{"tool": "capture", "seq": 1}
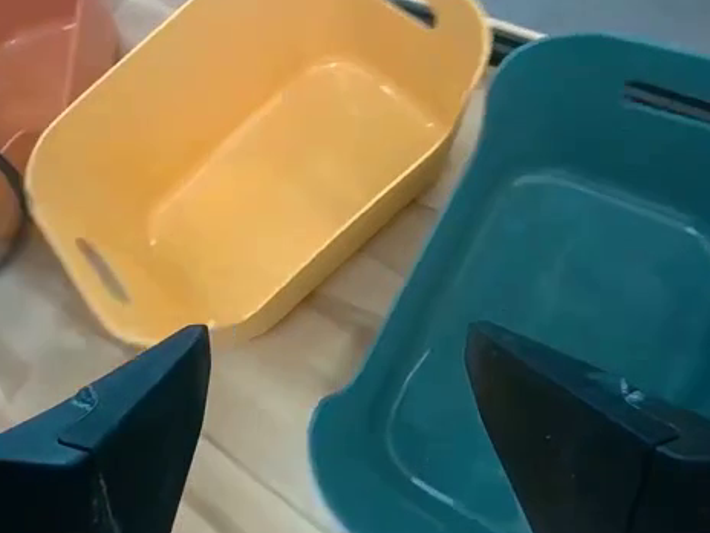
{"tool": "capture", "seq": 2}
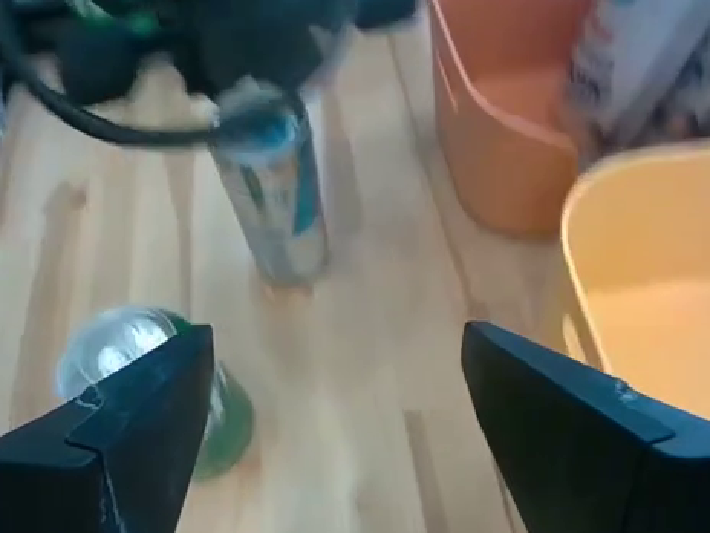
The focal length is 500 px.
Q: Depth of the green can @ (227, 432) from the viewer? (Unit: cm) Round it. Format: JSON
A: {"value_cm": 25}
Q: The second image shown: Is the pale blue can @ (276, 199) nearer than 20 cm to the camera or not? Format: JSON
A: {"value": false}
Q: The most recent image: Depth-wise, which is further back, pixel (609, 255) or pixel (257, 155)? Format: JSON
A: {"value": "pixel (609, 255)"}
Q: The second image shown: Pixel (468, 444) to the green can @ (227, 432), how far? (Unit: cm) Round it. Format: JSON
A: {"value_cm": 14}
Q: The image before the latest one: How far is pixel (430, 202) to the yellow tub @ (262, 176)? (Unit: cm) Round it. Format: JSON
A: {"value_cm": 14}
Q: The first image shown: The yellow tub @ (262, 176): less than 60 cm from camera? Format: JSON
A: {"value": true}
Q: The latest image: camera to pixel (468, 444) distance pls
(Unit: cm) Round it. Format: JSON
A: {"value_cm": 29}
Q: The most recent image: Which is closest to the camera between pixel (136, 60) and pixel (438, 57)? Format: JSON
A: {"value": "pixel (136, 60)"}
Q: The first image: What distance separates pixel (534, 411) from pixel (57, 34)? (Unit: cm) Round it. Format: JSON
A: {"value_cm": 61}
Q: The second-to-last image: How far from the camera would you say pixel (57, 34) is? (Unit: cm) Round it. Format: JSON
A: {"value_cm": 50}
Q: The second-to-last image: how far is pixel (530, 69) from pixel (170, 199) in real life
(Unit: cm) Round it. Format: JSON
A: {"value_cm": 29}
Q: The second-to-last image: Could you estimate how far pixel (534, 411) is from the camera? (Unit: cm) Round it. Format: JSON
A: {"value_cm": 9}
